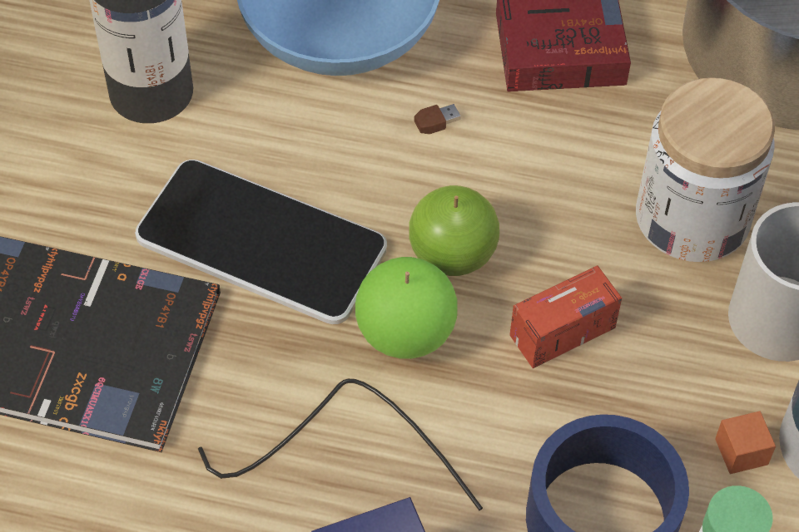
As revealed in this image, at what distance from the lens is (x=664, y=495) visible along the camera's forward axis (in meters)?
1.05

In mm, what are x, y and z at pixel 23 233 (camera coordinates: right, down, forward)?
(-253, -22, 1170)

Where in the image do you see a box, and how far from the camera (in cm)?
[565,316], 109.4 cm

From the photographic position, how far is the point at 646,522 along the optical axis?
3.470 ft

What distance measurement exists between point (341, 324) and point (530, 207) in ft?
0.52

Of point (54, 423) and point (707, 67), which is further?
point (707, 67)

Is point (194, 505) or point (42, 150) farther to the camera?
point (42, 150)

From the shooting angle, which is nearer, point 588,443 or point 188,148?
point 588,443

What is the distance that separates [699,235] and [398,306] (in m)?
0.21

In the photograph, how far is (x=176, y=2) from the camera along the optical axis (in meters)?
1.15

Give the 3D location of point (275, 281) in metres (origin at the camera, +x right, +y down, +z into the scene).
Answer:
(-0.082, 0.010, 1.141)

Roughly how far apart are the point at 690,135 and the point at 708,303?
0.407 feet

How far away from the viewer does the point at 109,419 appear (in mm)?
1080

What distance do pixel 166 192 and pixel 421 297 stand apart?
0.697ft

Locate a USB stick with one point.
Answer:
(435,118)

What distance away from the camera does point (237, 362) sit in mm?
1117

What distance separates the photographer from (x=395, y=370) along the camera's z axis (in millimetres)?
1115

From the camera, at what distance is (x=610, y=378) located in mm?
1113

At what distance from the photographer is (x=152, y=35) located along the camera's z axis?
1.15 m
